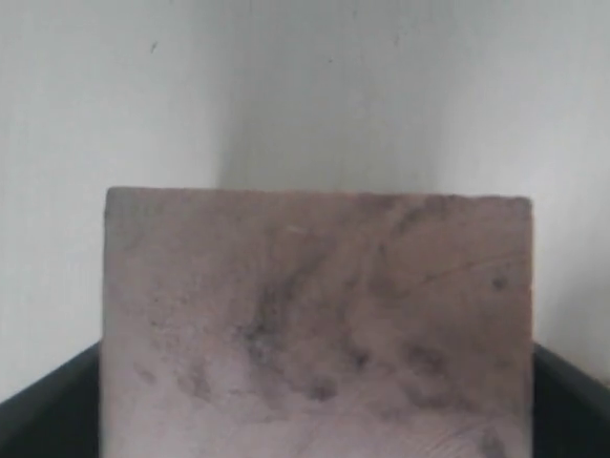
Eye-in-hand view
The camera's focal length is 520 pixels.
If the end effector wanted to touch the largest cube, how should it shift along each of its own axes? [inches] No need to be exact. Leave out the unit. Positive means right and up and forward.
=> +0, +1, -1
